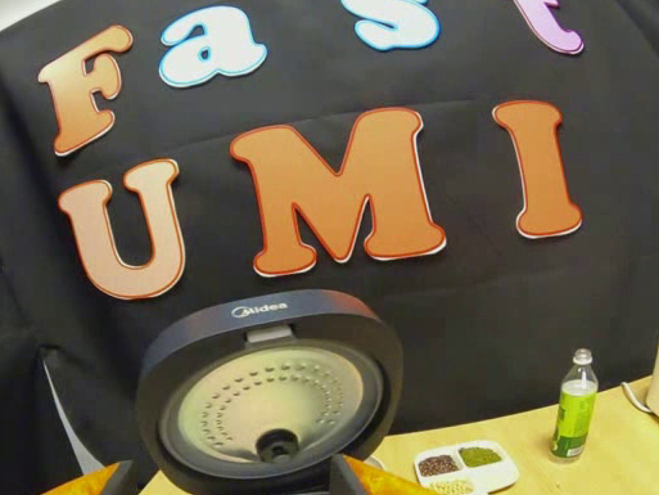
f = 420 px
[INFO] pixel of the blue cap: Not in the image
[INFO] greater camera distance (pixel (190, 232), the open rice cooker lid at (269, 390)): Pixel (190, 232)
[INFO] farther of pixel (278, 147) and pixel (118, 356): Pixel (118, 356)
